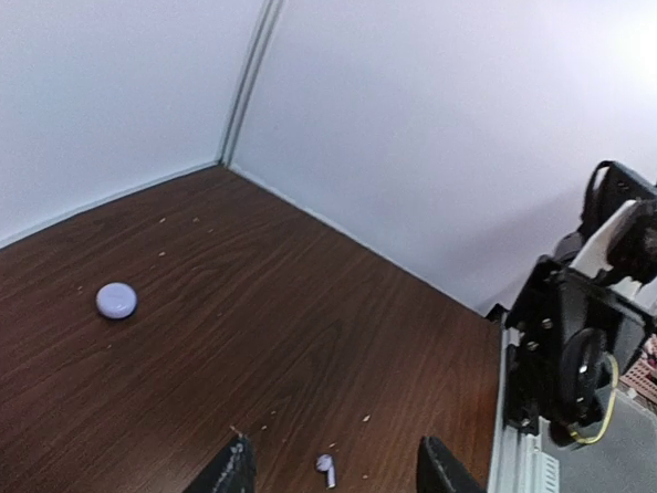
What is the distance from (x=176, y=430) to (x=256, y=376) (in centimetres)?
11.6

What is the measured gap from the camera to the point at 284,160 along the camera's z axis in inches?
32.07

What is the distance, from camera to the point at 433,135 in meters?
0.666

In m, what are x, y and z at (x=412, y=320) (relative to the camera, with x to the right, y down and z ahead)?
(0.138, 0.121, 0.595)

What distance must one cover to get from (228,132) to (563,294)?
0.791 metres

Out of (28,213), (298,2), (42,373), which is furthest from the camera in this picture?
(298,2)

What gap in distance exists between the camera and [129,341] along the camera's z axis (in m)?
0.370

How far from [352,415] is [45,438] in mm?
331

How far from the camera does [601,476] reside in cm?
41.5

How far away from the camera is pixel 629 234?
157 millimetres

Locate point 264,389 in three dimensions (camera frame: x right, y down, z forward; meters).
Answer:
(-0.071, 0.159, 0.390)

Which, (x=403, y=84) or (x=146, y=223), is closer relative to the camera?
(x=146, y=223)

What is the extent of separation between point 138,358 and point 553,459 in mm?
584

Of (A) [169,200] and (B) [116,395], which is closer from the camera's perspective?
(B) [116,395]

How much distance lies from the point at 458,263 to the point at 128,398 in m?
0.636

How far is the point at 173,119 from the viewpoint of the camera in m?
0.641

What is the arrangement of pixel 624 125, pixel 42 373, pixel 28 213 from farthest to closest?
pixel 624 125 → pixel 28 213 → pixel 42 373

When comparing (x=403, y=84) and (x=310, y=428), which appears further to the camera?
(x=403, y=84)

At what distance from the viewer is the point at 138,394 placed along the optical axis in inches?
12.74

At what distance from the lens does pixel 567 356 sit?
0.474 feet

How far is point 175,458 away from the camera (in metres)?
0.287

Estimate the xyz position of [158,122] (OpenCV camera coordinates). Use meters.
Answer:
(-0.309, -0.229, 0.609)

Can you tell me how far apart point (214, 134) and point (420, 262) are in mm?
532
